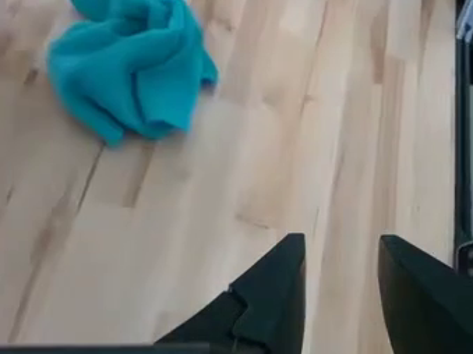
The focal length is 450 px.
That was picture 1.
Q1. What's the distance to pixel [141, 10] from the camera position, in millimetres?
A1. Pixel [141, 10] sits about 441 mm away.

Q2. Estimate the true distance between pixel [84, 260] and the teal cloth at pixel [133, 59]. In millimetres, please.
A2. 178 mm or so.

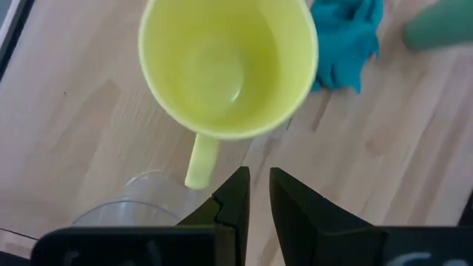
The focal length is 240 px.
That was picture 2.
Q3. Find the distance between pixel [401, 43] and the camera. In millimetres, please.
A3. It's roughly 382 mm from the lens.

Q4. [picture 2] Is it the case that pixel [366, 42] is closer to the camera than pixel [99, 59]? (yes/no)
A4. No

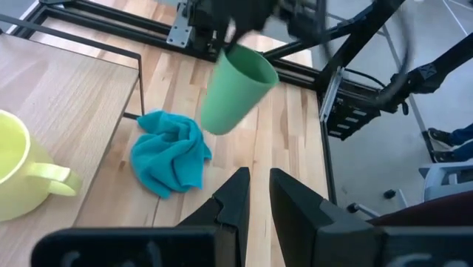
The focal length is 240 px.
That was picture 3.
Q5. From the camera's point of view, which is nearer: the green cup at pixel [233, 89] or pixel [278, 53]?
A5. the green cup at pixel [233, 89]

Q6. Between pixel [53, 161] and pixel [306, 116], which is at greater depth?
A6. That's pixel [306, 116].

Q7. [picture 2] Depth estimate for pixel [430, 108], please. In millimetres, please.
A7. The camera is 399 mm from pixel [430, 108].

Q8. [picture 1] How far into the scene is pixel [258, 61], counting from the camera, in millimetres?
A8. Close to 501 mm.

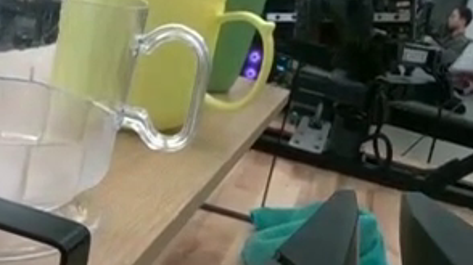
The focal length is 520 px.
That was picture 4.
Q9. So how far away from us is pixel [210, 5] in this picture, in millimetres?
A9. I'd estimate 297 mm.

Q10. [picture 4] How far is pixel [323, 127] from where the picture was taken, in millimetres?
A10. Somewhere near 787 mm.

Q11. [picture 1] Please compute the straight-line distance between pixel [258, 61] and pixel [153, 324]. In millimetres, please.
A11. They're about 289 mm apart.

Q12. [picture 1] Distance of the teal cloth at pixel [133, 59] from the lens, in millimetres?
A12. Estimated at 416 mm.

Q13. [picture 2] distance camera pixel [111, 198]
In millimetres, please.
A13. Roughly 199 mm from the viewpoint.

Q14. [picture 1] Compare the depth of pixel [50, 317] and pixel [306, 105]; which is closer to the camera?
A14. Pixel [50, 317] is closest.

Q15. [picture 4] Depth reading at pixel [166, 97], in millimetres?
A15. That's 304 mm.

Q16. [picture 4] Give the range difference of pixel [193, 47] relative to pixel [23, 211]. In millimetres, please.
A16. Pixel [193, 47] is farther by 46 mm.

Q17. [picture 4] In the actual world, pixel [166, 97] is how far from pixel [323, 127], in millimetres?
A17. My estimate is 513 mm.

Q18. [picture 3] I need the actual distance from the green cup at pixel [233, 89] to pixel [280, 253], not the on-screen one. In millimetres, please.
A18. Somewhere around 334 mm.

